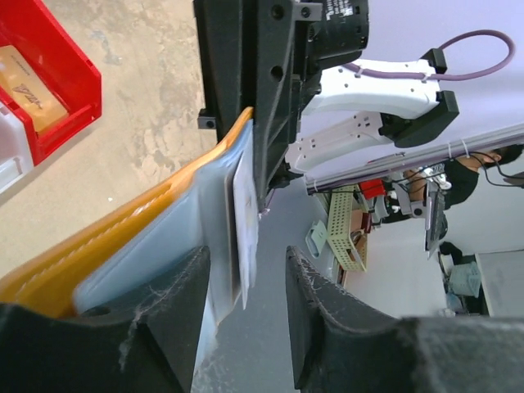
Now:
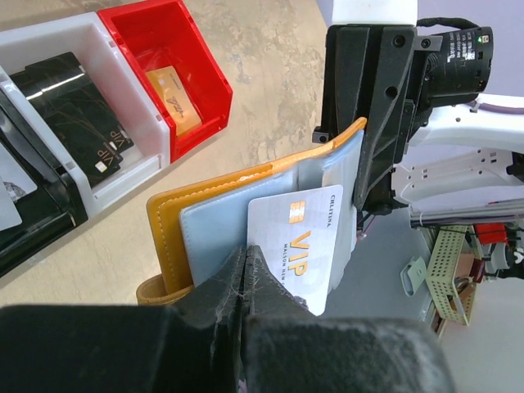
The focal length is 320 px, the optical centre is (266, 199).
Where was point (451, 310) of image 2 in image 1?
[351, 262]
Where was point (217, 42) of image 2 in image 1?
[70, 17]
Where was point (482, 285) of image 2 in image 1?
[371, 234]
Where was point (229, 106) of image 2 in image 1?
[100, 92]
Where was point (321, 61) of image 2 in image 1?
[196, 38]
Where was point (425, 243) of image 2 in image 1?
[322, 207]
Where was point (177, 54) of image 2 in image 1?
[16, 31]
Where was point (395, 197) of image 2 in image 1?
[290, 169]
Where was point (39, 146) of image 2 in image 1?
out of view
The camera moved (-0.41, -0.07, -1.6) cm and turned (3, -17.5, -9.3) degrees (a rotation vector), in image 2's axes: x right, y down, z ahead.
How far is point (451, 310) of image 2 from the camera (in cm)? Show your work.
Same point in image 1: (351, 262)
Lens distortion: small
With the camera's turn undone = (351, 262) rotated by (-3, 17.5, 9.3) degrees = (455, 313)
Parallax in x = 455 − 451 = 4 px, too small to triangulate
Estimated depth ≈ 97.5 cm
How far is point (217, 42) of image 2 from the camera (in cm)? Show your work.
Same point in image 1: (70, 17)
Lens distortion: small
With the camera's turn undone = (70, 17) rotated by (-3, 17.5, 9.3) degrees = (214, 39)
Parallax in x = 214 − 217 = -3 px, too small to triangulate
Estimated depth ≈ 54.2 cm
